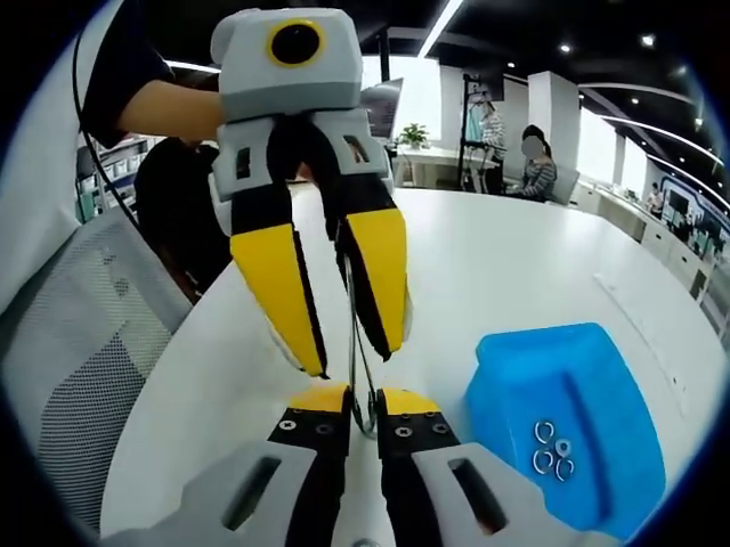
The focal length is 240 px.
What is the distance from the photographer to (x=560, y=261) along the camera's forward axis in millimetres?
302

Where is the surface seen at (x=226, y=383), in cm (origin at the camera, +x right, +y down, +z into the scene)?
(-11.1, 8.4, 15.5)

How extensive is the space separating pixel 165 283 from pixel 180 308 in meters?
0.035

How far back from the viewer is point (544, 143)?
1322 millimetres

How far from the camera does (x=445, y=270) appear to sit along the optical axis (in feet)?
0.935

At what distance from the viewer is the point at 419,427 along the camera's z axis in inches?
2.86

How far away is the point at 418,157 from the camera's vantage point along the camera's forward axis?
72.82 inches

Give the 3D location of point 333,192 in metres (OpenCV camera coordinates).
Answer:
(-0.012, -0.032, 0.086)

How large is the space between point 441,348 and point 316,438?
14.5 centimetres

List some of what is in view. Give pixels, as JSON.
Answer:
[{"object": "thin metal tweezers", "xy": [356, 331]}]

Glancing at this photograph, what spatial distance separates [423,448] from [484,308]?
0.195 meters

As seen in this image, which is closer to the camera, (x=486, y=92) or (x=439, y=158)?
(x=486, y=92)

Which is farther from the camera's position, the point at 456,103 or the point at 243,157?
the point at 456,103

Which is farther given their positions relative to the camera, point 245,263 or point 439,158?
point 439,158

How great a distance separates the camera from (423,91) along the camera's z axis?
317.2cm

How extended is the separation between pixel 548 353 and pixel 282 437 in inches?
6.79

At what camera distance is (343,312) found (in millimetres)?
228

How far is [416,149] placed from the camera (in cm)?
255.1
